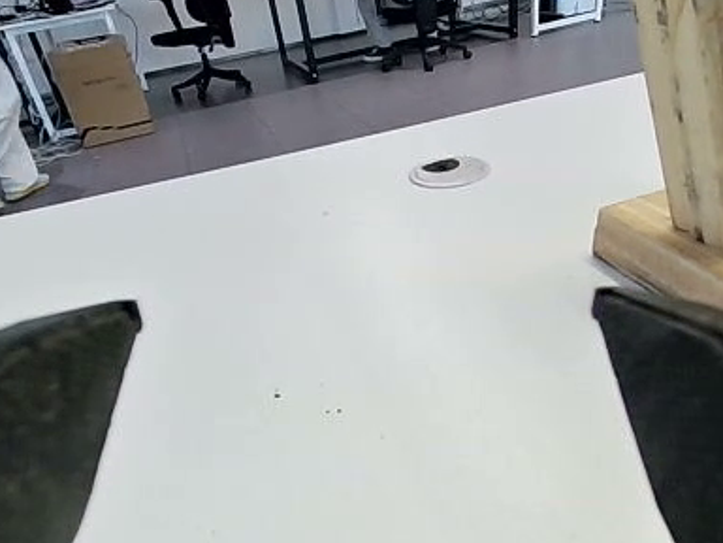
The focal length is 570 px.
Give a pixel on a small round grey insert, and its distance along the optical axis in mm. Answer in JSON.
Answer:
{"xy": [449, 172], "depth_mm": 443}

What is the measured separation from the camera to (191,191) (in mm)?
478

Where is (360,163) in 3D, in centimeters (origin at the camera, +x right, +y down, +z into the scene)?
(-0.1, -9.2, 48.4)

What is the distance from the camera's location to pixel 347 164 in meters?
0.484

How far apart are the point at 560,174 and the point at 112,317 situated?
1.267 feet

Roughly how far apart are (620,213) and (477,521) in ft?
0.613

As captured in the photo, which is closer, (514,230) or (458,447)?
(458,447)

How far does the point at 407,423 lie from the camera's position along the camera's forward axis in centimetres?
22.3

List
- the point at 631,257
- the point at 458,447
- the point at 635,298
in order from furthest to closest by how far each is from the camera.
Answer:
the point at 631,257 → the point at 458,447 → the point at 635,298

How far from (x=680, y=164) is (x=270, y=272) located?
0.714 ft

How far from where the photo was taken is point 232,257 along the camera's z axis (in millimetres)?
365

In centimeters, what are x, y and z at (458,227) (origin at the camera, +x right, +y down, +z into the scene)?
(6.2, -2.8, 36.6)

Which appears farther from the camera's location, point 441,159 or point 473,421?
point 441,159

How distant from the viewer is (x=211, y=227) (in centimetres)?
41.1

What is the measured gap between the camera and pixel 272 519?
19.2 cm

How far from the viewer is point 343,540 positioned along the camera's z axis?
18.2 centimetres

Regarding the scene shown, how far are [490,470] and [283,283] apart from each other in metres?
0.169

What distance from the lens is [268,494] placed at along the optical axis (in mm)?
201
